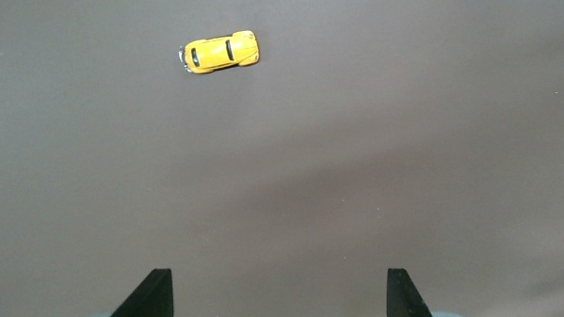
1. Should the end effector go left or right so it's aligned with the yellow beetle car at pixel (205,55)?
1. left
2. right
1
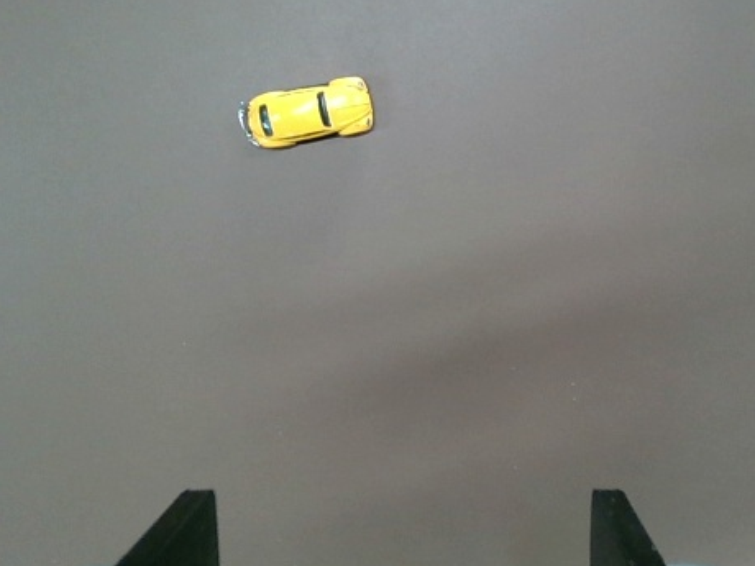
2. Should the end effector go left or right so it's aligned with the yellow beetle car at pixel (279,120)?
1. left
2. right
1
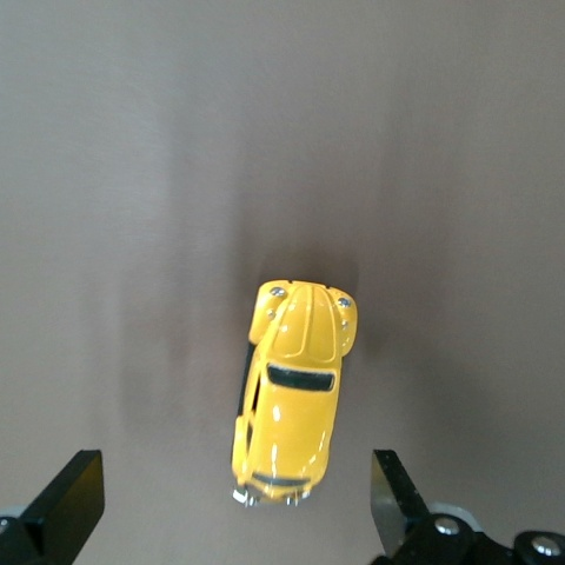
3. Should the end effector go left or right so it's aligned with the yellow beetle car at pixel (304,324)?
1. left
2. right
2
